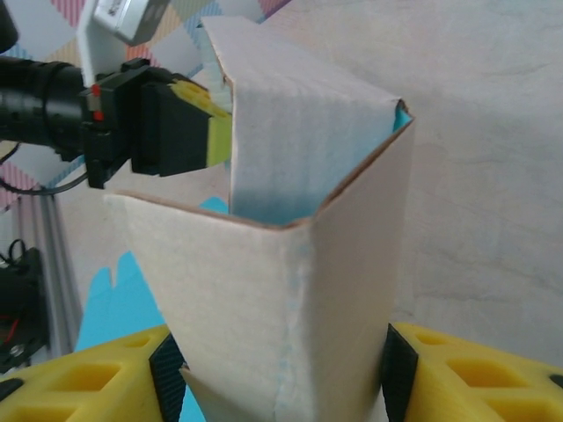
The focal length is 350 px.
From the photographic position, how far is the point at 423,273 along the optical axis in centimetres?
29.5

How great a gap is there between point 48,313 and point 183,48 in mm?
559

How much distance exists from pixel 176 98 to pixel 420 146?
10.67 inches

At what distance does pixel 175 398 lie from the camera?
0.275 feet

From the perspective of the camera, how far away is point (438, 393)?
60 mm

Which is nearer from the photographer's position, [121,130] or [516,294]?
[121,130]

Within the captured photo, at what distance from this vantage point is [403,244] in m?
0.317

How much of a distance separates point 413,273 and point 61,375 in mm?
283

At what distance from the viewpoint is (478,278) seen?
27.6cm

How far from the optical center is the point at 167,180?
0.523 meters

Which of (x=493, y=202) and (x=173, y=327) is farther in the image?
(x=493, y=202)

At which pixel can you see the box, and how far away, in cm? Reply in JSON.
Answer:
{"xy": [281, 299], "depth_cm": 4.9}

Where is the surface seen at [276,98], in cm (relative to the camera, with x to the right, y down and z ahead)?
(0.0, -2.1, 6.3)

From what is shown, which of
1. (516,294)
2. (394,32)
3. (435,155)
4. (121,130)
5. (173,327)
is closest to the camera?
(173,327)

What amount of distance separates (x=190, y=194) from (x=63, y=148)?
0.818ft

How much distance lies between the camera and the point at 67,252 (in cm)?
52.1

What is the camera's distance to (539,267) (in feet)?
0.862

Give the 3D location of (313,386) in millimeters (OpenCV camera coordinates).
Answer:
(6, 29, 57)
